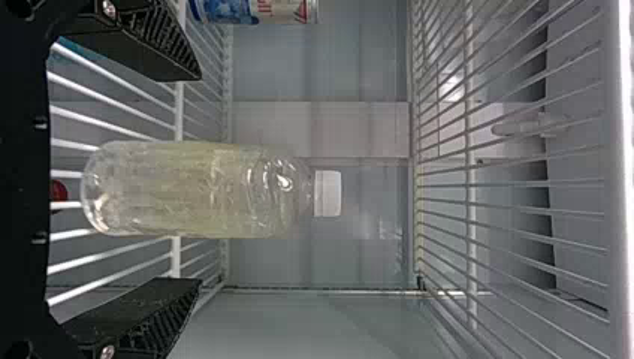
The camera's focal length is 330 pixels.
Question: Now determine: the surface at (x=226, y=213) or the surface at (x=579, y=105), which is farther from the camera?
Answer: Between the surface at (x=226, y=213) and the surface at (x=579, y=105), the greater distance from the camera belongs to the surface at (x=579, y=105).

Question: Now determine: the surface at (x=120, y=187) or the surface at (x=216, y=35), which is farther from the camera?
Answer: Between the surface at (x=120, y=187) and the surface at (x=216, y=35), the greater distance from the camera belongs to the surface at (x=216, y=35).

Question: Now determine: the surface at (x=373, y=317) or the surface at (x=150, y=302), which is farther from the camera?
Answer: Between the surface at (x=373, y=317) and the surface at (x=150, y=302), the greater distance from the camera belongs to the surface at (x=373, y=317).

